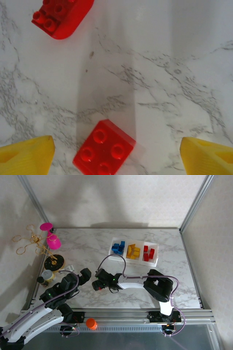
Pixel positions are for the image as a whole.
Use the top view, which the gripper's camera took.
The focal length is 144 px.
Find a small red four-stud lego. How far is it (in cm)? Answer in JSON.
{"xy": [104, 150], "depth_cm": 10.0}
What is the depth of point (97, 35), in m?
0.138
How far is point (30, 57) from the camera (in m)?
0.154
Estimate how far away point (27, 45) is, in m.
0.157
